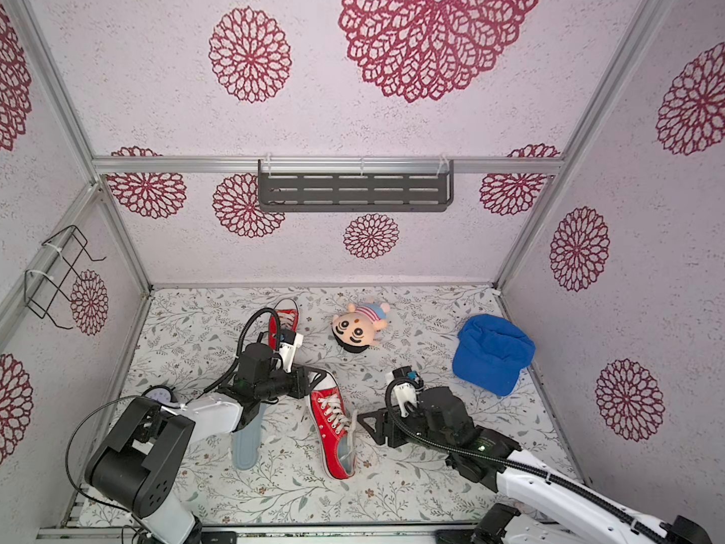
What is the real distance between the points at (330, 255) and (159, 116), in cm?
59.6
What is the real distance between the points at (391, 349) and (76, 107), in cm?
98.4
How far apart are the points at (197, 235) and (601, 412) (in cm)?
114.7
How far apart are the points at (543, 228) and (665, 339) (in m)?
0.470
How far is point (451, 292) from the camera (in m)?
1.227
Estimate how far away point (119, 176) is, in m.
0.984
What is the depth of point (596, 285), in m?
0.892
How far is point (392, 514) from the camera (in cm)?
80.6
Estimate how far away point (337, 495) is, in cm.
83.2
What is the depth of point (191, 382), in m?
1.015
